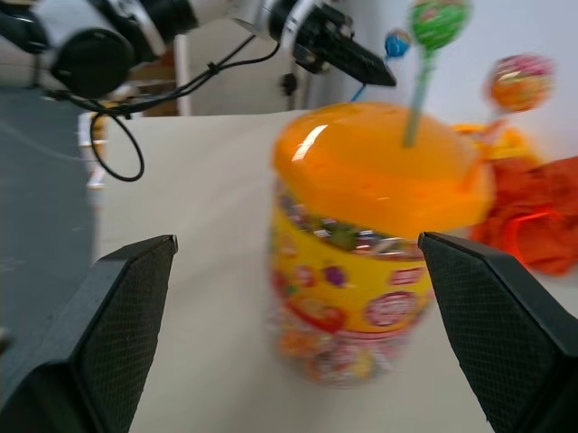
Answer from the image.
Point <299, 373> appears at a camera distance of 308 mm.
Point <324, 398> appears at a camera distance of 292 mm.
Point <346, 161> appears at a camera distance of 200 mm.
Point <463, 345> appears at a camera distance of 80 mm.
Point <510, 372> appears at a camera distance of 65 mm.
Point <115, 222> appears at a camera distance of 446 mm.
